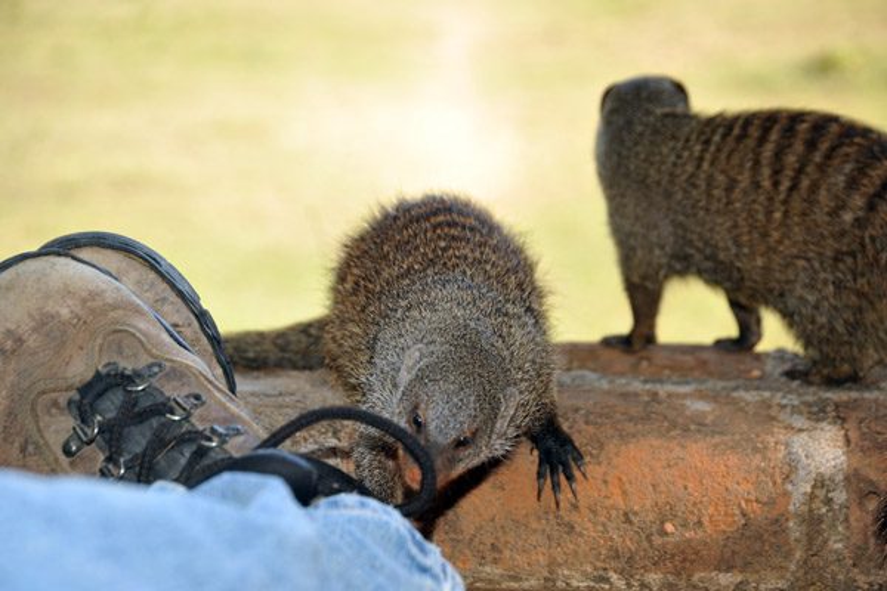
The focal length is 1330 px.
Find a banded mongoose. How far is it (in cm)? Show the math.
Position in the image: (439, 344)
Opposite edges: (368, 223), (558, 501)
Apparent size = √((558 − 368)² + (501 − 223)²) = 337 px
Actual size ≈ 20.0 cm
Depth = focal length × actual size / apparent size = 1330 × 20.0 / 337 = 78.9 cm
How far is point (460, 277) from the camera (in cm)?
81.6
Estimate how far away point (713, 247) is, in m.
1.041
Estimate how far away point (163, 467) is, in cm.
62.6
